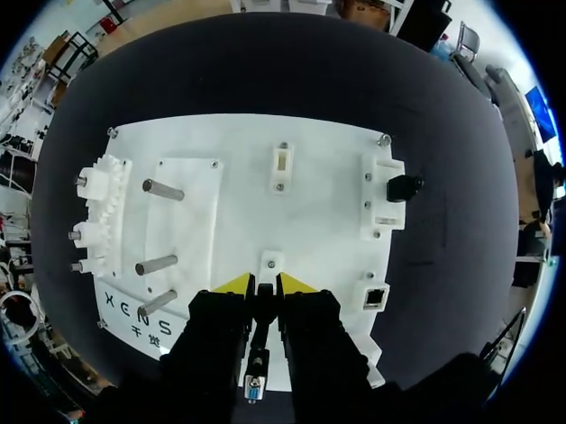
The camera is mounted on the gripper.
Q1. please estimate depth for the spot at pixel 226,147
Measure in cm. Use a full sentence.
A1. The distance from the camera to the spot at pixel 226,147 is 13.9 cm.

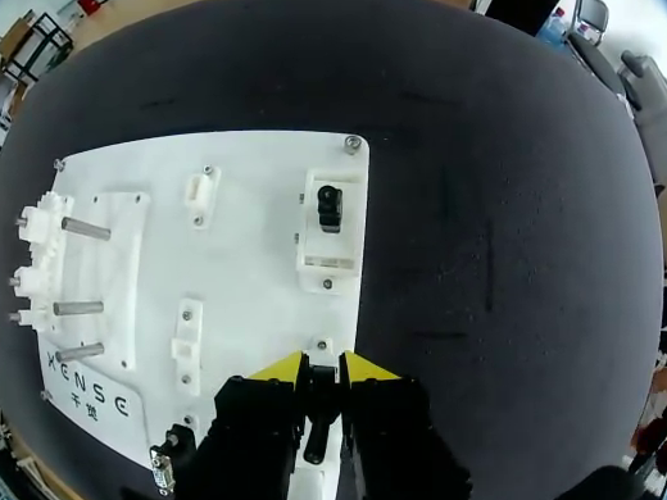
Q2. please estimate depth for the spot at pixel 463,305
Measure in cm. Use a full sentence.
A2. The distance from the camera to the spot at pixel 463,305 is 14.9 cm.

